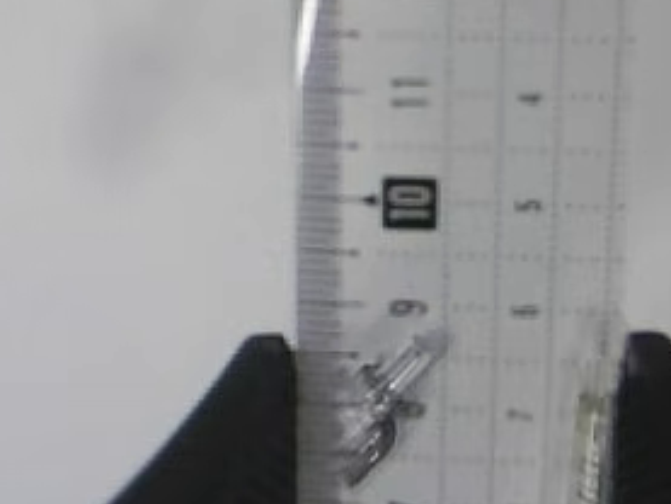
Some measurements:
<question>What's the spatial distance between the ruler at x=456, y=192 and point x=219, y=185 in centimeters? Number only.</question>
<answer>14.2</answer>
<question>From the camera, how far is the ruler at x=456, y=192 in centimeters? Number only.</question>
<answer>11.2</answer>
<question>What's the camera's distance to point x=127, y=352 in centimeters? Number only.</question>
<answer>25.8</answer>
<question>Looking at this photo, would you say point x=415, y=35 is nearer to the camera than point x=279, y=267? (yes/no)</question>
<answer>yes</answer>
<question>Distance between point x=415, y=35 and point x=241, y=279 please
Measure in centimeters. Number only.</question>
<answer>14.8</answer>
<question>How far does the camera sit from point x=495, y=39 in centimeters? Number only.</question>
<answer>10.8</answer>
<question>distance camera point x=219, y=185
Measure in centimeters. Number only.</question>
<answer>24.9</answer>
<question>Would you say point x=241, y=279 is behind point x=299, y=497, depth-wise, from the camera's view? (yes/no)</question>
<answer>yes</answer>
